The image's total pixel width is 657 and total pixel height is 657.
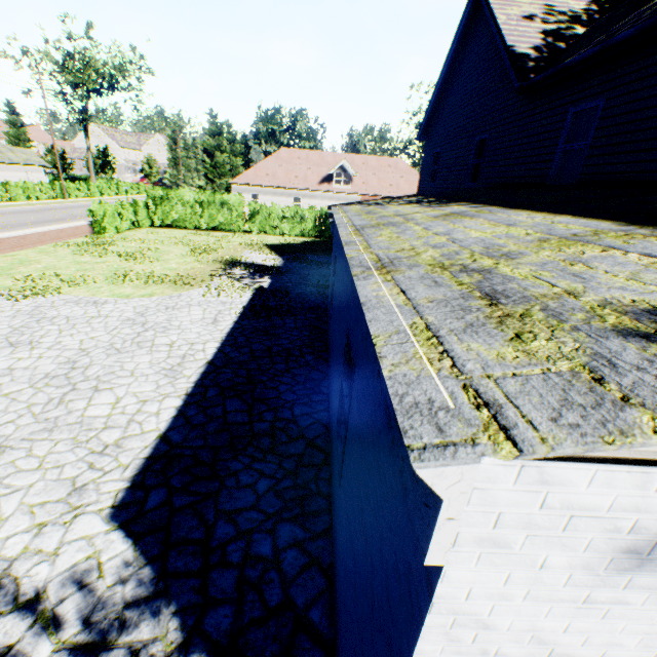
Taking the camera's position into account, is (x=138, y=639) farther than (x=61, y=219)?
No

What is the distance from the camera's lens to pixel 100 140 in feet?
252

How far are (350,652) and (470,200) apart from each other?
22.8 feet

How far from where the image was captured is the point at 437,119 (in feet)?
53.5

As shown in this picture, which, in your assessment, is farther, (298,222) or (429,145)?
(298,222)

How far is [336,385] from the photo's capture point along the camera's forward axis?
5.23m

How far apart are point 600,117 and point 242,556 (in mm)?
9825

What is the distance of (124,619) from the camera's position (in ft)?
10.6

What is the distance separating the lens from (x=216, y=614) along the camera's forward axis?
332 centimetres

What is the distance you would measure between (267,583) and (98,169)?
72294mm

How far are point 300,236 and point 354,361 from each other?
25.5m

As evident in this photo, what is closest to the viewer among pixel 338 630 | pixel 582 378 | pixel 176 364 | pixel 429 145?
pixel 582 378

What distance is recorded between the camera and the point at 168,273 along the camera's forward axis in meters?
14.3

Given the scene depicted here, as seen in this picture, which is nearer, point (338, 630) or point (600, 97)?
point (338, 630)

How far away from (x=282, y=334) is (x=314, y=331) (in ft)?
3.24

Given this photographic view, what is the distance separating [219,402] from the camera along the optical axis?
6422 millimetres

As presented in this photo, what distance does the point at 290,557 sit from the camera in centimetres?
388

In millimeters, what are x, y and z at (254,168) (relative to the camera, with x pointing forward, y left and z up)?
(38938, 8822, 18921)

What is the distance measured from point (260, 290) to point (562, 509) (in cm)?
1294

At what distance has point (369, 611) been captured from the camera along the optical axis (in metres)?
1.82

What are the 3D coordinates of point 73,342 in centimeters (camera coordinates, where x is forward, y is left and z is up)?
(815, 633, -34)

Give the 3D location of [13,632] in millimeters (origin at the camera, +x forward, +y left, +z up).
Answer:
(3070, 2941, -2845)

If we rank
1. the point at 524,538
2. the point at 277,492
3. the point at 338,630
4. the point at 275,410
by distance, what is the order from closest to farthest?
1. the point at 524,538
2. the point at 338,630
3. the point at 277,492
4. the point at 275,410
